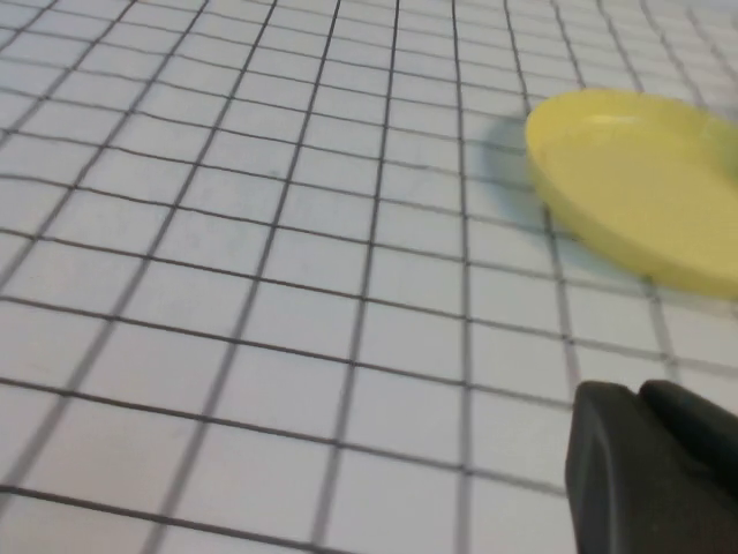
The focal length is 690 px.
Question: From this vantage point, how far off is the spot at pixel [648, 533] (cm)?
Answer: 7.2 cm

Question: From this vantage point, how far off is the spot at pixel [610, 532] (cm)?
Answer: 7.2 cm

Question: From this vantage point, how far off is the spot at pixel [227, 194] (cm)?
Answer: 34.8 cm

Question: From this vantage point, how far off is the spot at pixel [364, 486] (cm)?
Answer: 23.8 cm

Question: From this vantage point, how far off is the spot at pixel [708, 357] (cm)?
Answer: 32.3 cm

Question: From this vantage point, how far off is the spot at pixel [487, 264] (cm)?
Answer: 34.3 cm

